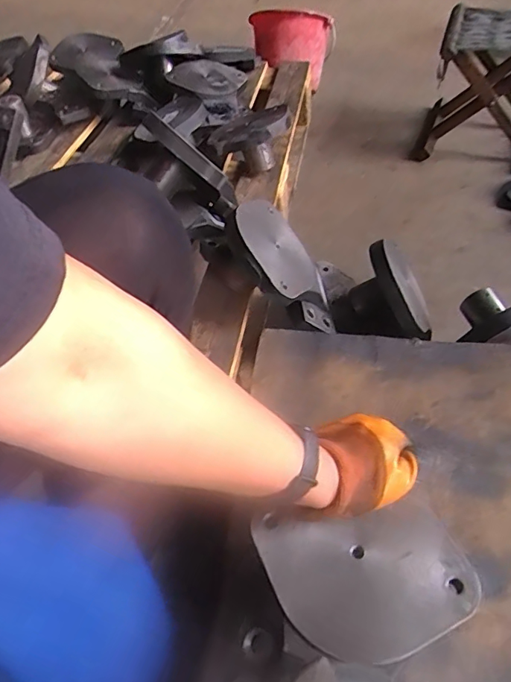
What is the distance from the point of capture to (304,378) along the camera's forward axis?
1.859 ft

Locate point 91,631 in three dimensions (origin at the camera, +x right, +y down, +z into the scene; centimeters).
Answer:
(-12.3, 21.7, 38.1)

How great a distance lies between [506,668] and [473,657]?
2.5 cm

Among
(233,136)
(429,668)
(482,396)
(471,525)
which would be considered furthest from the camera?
(233,136)

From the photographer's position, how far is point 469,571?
0.36 metres

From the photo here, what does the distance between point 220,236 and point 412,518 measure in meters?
0.43

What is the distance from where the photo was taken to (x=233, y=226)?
55.9cm

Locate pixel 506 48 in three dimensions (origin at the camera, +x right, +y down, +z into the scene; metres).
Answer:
(0.516, -0.603, 0.943)

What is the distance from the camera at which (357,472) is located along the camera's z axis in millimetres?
366

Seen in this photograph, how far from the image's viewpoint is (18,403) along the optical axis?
213 millimetres

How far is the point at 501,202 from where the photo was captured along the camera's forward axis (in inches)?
37.35

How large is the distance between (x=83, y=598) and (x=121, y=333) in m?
0.25

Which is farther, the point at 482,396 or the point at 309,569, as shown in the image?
the point at 482,396

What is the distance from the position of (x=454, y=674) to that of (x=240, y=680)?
17.6cm

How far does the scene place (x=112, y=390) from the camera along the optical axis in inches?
9.38

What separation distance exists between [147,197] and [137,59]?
0.88 metres

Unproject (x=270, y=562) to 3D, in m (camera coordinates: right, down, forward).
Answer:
(0.012, 0.169, 0.383)

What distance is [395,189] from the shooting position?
39.81 inches

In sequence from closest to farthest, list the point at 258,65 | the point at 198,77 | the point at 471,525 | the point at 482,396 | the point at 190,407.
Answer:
1. the point at 190,407
2. the point at 471,525
3. the point at 482,396
4. the point at 198,77
5. the point at 258,65

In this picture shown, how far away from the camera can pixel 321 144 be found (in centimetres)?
116.1

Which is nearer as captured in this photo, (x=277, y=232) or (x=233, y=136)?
(x=277, y=232)

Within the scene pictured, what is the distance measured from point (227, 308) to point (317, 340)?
0.447ft

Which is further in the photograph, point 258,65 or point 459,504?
point 258,65
